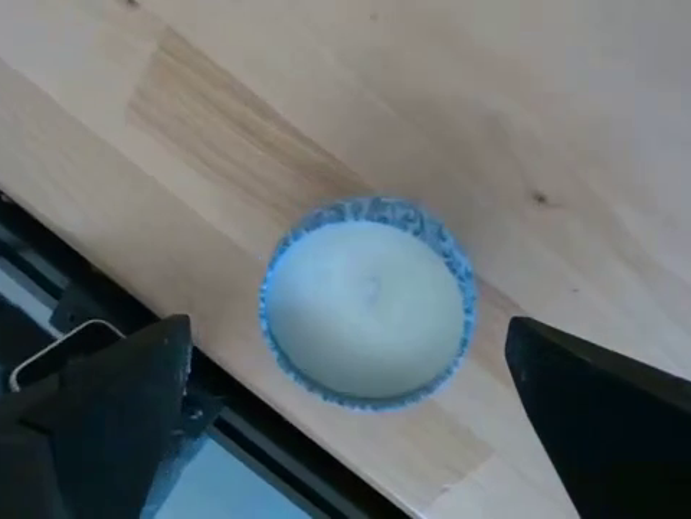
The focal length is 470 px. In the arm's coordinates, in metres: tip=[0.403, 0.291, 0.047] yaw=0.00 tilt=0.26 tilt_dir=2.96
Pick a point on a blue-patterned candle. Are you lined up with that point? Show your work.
Blue-patterned candle: at (366, 300)
Spot straight below the gripper: (370, 299)
Gap right in the image ≈ -0.001 m
Gap up in the image ≈ 0.000 m
Image right, in the arm's axes = (cos(yaw), sin(yaw)) = (cos(0.00), sin(0.00)) = (1.000, 0.000)
Image up, in the arm's axes = (-sin(yaw), cos(yaw)) = (0.000, 1.000)
Move = gap right * image right + gap up * image up = -0.001 * (1.000, 0.000) + 0.000 * (0.000, 1.000) = (-0.001, 0.000) m
New position = tip + move = (0.403, 0.291) + (-0.001, 0.000) = (0.402, 0.291) m
Distance to move = sqrt((-0.001)^2 + 0.000^2) = 0.001 m
Lined up (within 0.02 m)? 0.001 < 0.02, so yes
